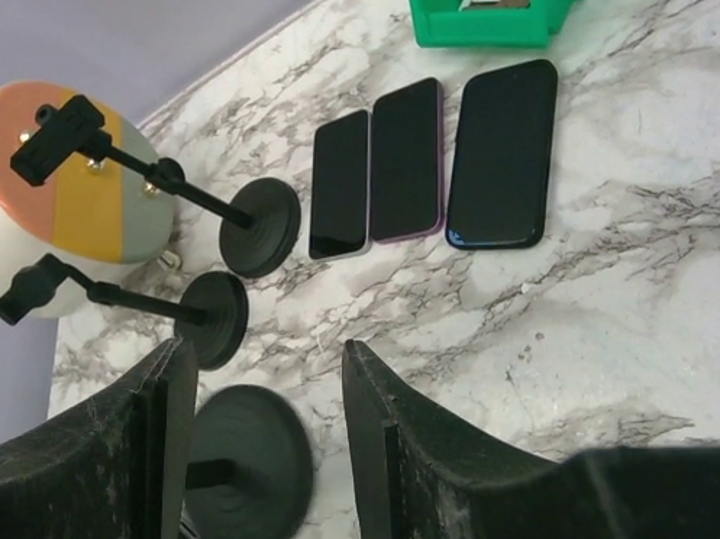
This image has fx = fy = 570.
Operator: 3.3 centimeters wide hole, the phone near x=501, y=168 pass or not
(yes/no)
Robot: No.
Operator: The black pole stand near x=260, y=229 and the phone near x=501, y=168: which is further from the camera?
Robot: The black pole stand.
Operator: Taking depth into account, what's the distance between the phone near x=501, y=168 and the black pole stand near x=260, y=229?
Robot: Approximately 0.255 meters.
